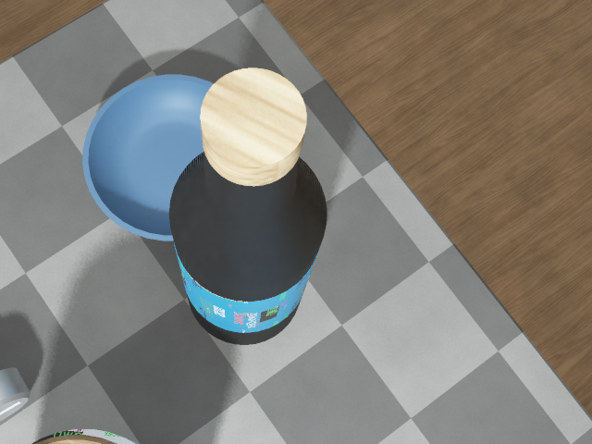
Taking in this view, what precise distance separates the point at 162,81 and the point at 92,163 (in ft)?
0.191

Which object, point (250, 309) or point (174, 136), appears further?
point (174, 136)

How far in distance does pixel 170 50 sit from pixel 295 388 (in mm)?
201

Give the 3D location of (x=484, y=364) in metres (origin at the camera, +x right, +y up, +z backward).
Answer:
(0.098, -0.075, -0.473)

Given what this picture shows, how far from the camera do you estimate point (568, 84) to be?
4.810 feet

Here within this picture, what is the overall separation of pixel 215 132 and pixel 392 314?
0.248m

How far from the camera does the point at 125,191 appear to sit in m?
0.481

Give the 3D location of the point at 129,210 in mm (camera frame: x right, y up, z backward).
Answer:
(-87, 6, -475)

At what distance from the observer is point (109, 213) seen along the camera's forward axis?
1.519ft

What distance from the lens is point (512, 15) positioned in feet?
4.904

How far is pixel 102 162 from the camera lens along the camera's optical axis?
479 mm

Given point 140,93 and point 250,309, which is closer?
point 250,309

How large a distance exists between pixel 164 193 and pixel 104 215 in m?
0.033

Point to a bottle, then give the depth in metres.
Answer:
(248, 209), 0.289 metres

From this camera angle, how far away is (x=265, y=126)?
25.4cm

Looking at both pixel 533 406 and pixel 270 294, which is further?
pixel 533 406

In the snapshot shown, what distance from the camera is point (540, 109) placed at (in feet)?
4.758

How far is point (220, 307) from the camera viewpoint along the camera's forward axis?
380 millimetres
